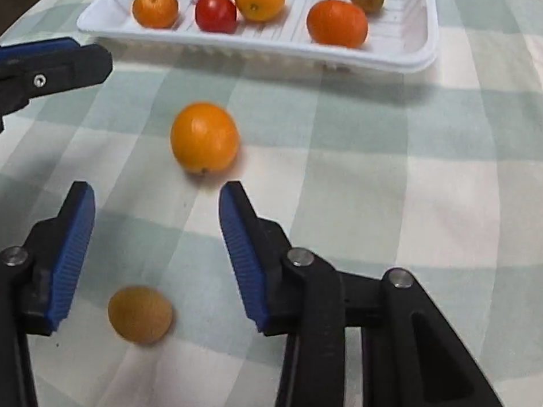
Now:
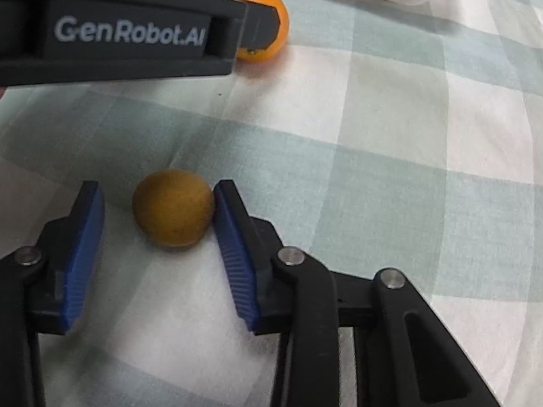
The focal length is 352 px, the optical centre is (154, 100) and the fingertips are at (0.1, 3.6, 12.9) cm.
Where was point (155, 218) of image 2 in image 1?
[127, 322]
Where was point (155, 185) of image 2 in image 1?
[126, 298]
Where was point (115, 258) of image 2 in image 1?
[100, 344]
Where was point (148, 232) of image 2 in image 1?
[121, 333]
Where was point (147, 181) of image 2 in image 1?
[119, 294]
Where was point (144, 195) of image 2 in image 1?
[117, 306]
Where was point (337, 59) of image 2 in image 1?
[293, 159]
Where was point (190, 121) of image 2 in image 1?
[159, 232]
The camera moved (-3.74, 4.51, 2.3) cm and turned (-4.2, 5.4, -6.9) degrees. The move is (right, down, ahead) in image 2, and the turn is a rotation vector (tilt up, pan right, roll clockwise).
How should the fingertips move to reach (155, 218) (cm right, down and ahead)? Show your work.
Match in image 1: (127, 322)
Lens distortion: too large to triangulate
Depth by eye: about 10.7 cm
Right of the camera = (x - centre x) * depth / focal length = (155 - 154) * 10.7 / 352 = 0.0 cm
Down from the camera = (y - centre y) * depth / focal length = (218 - 100) * 10.7 / 352 = 3.6 cm
Offset = (right, down, depth) - fingertips = (0.0, 3.6, 10.7) - (0.1, 3.6, 12.9) = (-0.1, 0.0, -2.2) cm
Would the fingertips close on that exact spot? yes
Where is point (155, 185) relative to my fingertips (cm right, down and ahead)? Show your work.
Match in image 1: (126, 298)
Lens distortion: too large to triangulate
Depth by eye: about 11.3 cm
Right of the camera = (x - centre x) * depth / focal length = (155 - 154) * 11.3 / 352 = 0.0 cm
Down from the camera = (y - centre y) * depth / focal length = (185 - 100) * 11.3 / 352 = 2.7 cm
Offset = (right, down, depth) - fingertips = (0.0, 2.7, 11.3) - (0.1, 3.6, 12.9) = (-0.1, -0.9, -1.6) cm
Would the fingertips close on that exact spot? maybe
